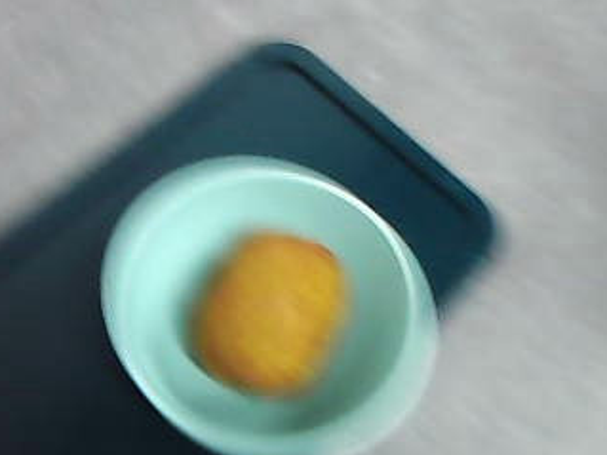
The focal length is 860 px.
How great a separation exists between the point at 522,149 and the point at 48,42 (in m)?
0.249

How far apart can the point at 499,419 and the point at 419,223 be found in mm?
107

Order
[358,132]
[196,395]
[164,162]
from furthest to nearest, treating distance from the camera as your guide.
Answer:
[358,132] > [164,162] > [196,395]

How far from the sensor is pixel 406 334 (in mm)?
345

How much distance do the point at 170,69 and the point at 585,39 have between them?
24.9 centimetres

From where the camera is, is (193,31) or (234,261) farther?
(193,31)

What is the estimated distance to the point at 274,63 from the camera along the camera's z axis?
468mm

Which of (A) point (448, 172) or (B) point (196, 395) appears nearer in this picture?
(B) point (196, 395)

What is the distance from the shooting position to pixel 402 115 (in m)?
0.470

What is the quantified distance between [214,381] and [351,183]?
0.137 metres

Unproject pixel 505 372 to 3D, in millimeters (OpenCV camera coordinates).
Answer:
(96, 69, 403)

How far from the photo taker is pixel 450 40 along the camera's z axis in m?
0.503

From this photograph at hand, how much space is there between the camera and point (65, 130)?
16.85 inches

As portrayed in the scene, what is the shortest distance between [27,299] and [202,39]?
0.171 m

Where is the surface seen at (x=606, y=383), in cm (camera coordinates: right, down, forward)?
(14.9, 7.6, 40.9)

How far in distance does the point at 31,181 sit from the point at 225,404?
0.144 m

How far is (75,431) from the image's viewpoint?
0.351 m

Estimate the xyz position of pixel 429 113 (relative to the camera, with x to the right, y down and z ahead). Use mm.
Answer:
(68, -62, 473)

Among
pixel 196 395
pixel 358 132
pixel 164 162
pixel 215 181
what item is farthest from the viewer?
pixel 358 132

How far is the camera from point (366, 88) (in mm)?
474

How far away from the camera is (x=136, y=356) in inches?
12.56

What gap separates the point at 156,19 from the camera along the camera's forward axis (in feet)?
1.547

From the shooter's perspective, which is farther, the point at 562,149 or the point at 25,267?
the point at 562,149
